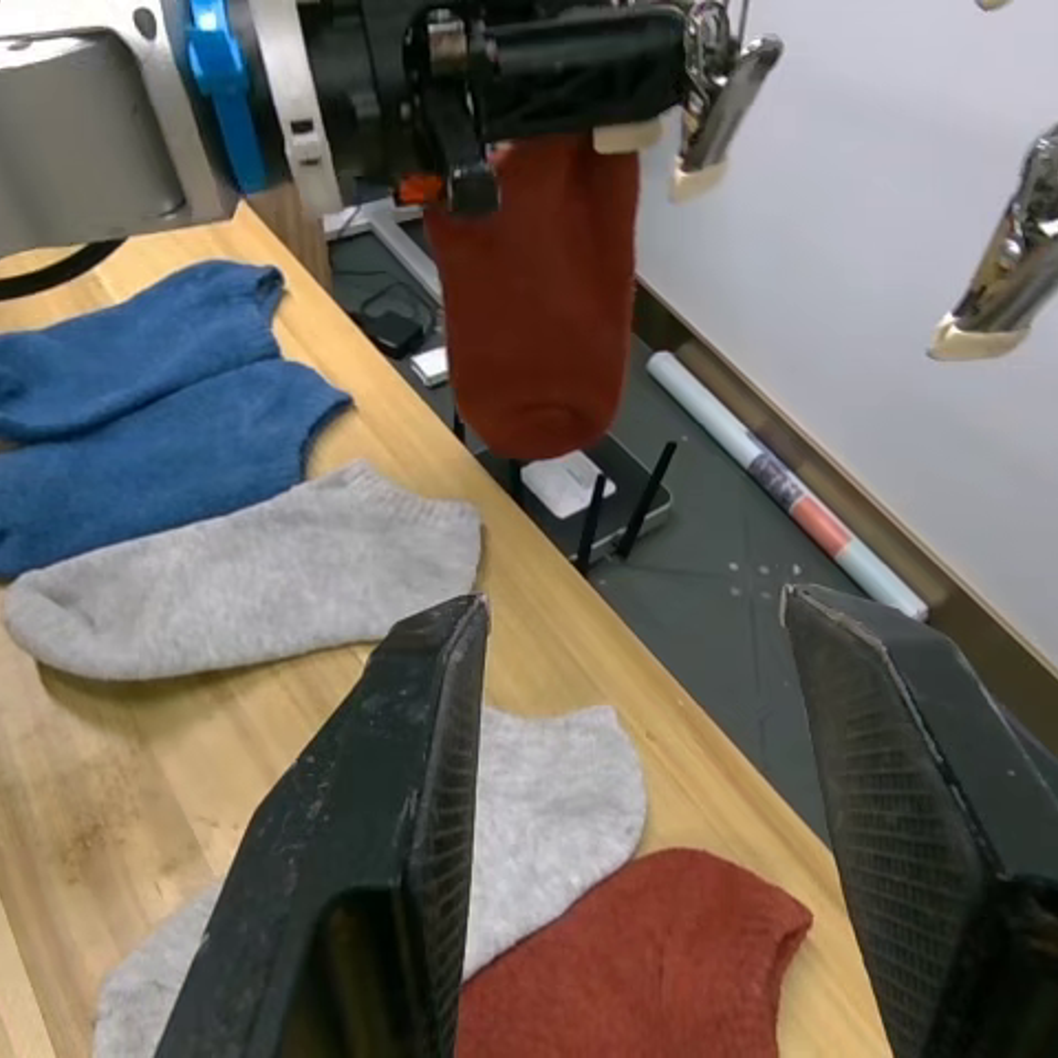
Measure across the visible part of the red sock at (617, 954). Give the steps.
True size ≈ 9.8 cm
Edges: (508, 954), (792, 954)
Size in the image = 792 - 508 = 284 px
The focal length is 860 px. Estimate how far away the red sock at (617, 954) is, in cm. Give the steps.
Depth = focal length × true size / size in the image = 860 × 9.8 / 284 = 29.7 cm
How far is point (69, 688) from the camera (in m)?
0.328
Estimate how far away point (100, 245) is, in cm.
25.0
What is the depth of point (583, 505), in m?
1.144
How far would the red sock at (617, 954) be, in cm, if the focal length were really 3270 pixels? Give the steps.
Depth = focal length × true size / size in the image = 3270 × 9.8 / 284 = 112.8 cm
